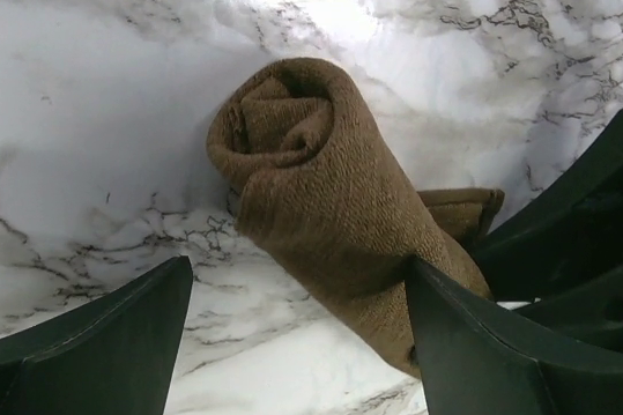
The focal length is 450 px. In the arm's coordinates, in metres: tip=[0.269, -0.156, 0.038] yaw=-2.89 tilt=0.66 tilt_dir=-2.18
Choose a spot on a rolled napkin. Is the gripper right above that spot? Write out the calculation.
Rolled napkin: at (336, 219)
Going straight down, the gripper lands at: (296, 268)
Offset right in the image ≈ 0.005 m
Offset up in the image ≈ 0.024 m
Image right, in the arm's axes = (cos(yaw), sin(yaw)) = (cos(-2.89), sin(-2.89)) = (-0.969, -0.249)
Image up, in the arm's axes = (-sin(yaw), cos(yaw)) = (0.249, -0.969)
Move = offset right × image right + offset up × image up = 0.005 × (-0.969, -0.249) + 0.024 × (0.249, -0.969) = (0.001, -0.025) m
New position = tip + move = (0.269, -0.156) + (0.001, -0.025) = (0.270, -0.181) m
Distance to move = √(0.001² + (-0.025)²) = 0.025 m
Lined up (within 0.02 m)? 0.025 ≥ 0.02, so no
